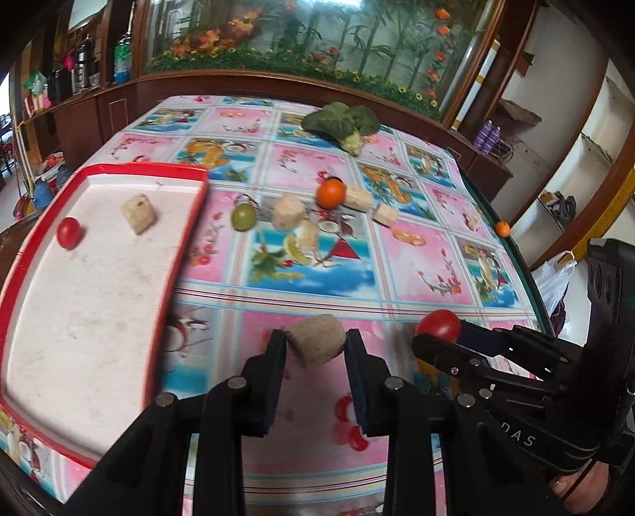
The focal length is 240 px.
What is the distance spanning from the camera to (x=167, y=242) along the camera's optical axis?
19.7 centimetres

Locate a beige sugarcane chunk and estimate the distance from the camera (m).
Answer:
[320, 339], 0.113 m

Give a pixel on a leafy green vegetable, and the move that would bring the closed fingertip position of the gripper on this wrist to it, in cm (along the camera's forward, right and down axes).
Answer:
(341, 121), offset (23.3, 4.8, -29.8)

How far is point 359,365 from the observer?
0.305 feet

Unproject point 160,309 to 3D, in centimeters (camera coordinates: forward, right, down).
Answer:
(13.7, -10.1, 2.4)

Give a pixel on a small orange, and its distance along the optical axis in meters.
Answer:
[502, 228], 0.386 meters

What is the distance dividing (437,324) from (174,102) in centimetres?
64.5

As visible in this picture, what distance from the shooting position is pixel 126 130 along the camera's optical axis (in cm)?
28.6

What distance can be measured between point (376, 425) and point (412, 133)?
57.57 inches

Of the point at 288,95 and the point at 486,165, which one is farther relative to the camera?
the point at 486,165

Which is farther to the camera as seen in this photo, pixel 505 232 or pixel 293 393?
pixel 505 232

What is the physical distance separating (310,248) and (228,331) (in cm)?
11.4

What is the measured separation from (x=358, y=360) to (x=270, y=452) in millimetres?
99

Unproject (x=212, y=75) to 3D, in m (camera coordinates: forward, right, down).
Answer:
(0.800, -0.486, -0.943)

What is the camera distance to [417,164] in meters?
0.47

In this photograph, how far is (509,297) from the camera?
11.43 inches

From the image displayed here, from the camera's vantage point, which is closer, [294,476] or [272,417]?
[272,417]

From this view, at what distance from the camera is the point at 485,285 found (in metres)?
0.29

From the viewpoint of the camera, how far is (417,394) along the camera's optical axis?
7.0 cm

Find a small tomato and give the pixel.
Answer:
(70,233)

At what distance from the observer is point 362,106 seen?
0.35m

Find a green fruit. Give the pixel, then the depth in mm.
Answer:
(243, 216), 218 mm

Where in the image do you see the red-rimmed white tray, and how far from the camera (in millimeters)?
[183, 237], 172 millimeters
